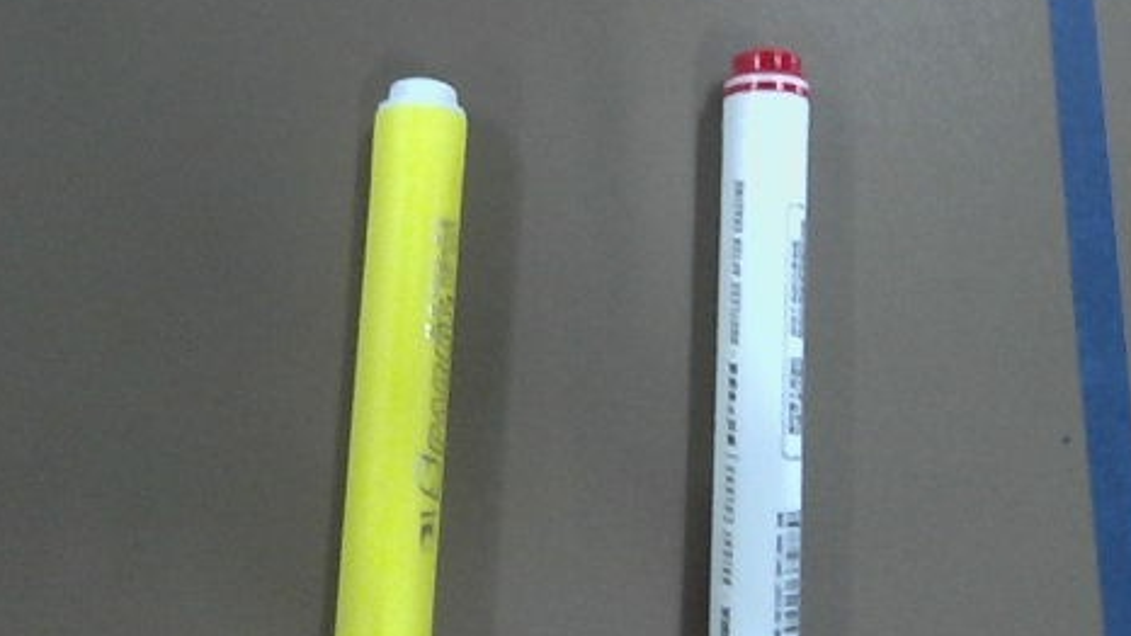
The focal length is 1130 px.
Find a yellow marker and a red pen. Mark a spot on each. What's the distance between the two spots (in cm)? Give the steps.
Yellow marker: at (411, 418), depth ~ 17.6 cm
Red pen: at (758, 394), depth ~ 18.2 cm
Gap across the image ~ 5.5 cm
Depth gap = 18.2 - 17.6 = 0.6 cm
Distance = sqrt(gap across the image**2 + depth gap**2) = sqrt(5.5**2 + 0.6**2) = 5.5 cm
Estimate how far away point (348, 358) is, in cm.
18.8
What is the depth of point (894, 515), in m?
0.196
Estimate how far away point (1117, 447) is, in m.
0.203
